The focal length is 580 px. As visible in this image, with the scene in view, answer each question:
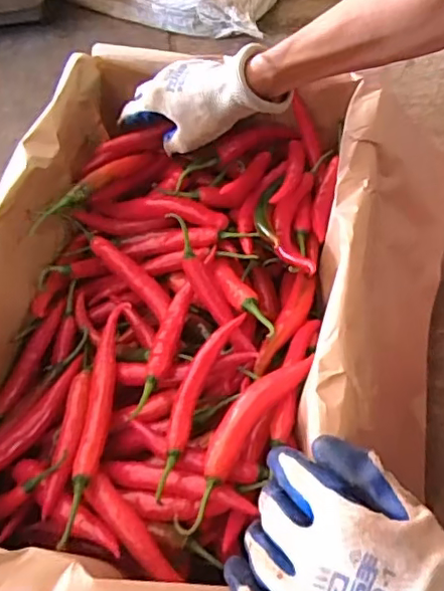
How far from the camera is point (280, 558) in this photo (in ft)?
1.076

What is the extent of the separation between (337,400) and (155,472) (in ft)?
0.479

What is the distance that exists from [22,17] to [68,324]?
2.264ft

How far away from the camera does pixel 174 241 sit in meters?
0.523

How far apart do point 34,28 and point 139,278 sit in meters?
0.675

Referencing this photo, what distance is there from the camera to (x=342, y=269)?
420 mm

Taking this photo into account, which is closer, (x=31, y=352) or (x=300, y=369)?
(x=300, y=369)

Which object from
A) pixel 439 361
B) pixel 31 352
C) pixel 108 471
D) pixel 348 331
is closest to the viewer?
pixel 348 331

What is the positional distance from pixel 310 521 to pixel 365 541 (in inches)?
1.31

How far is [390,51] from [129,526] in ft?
1.275

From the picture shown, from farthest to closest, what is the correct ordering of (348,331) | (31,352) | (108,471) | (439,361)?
1. (439,361)
2. (31,352)
3. (108,471)
4. (348,331)

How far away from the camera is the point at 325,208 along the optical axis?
1.686ft

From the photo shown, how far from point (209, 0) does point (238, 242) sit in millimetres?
569

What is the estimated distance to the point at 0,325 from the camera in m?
0.474

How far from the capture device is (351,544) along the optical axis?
0.305m

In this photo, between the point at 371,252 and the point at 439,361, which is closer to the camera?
the point at 371,252

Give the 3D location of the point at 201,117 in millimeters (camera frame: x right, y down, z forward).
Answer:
(-17, -153, 480)

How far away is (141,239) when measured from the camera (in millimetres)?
545

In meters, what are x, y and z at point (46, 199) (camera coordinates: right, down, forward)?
(-0.155, -0.088, 0.521)

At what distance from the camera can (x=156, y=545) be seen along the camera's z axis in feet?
1.361

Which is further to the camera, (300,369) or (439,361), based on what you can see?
(439,361)

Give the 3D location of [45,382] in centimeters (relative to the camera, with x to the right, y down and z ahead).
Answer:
(-13.8, 6.6, 48.5)

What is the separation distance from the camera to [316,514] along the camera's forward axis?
32.4 centimetres
